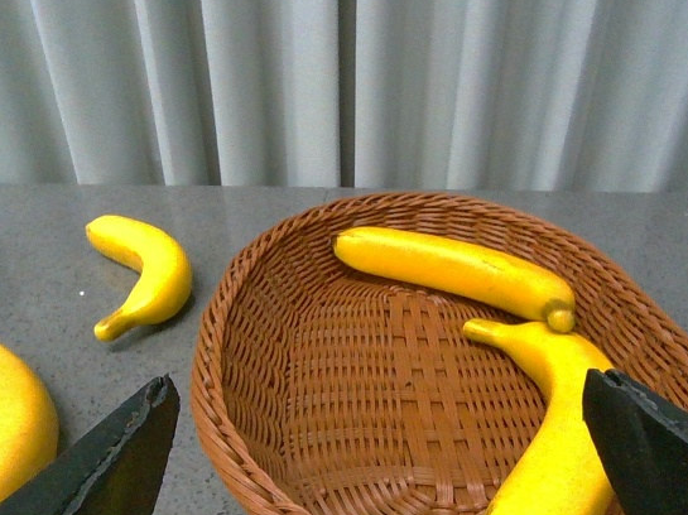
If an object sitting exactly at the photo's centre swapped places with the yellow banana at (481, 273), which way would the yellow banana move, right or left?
left
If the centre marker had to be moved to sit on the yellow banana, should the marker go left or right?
right
